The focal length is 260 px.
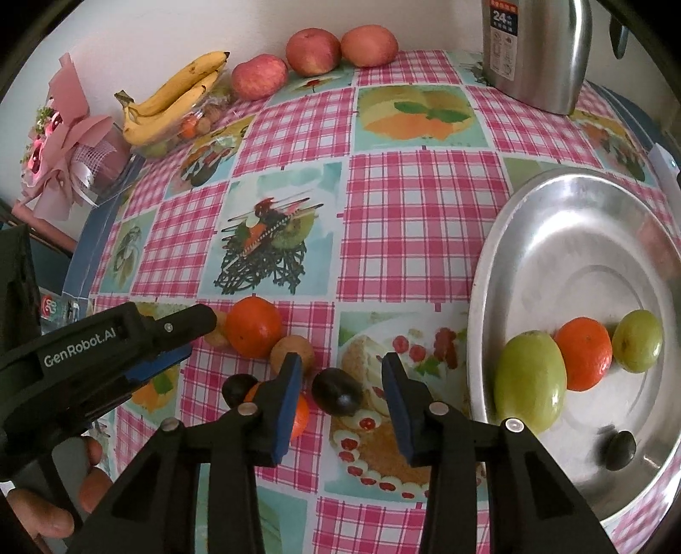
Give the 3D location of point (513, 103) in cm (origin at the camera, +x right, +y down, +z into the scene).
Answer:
(18.3, -19.8, 17.2)

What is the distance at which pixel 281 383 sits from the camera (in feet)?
0.307

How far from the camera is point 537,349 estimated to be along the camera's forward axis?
0.090 meters

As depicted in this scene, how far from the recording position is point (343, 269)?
0.167m

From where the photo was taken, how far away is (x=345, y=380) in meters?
0.128

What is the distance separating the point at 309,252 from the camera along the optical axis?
6.99 inches

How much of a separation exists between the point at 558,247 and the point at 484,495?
0.531 ft

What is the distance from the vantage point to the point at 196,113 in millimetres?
258

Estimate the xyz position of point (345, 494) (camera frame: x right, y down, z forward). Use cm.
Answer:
(0.3, 12.0, 12.2)

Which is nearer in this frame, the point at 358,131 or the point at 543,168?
the point at 543,168

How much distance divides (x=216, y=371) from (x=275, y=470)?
0.082 metres

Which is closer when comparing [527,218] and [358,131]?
[527,218]

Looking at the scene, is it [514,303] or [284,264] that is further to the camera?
[284,264]

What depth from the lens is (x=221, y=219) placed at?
0.216 metres

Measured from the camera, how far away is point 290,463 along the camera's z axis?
137mm

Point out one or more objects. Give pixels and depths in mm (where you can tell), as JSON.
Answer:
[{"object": "pink bouquet", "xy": [64, 141]}, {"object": "plum", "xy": [619, 445]}, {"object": "steel plate", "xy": [553, 212], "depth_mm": 122}, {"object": "steel jug", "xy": [536, 51]}]

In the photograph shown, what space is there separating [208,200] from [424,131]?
0.710 feet

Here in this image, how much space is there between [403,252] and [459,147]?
108 mm
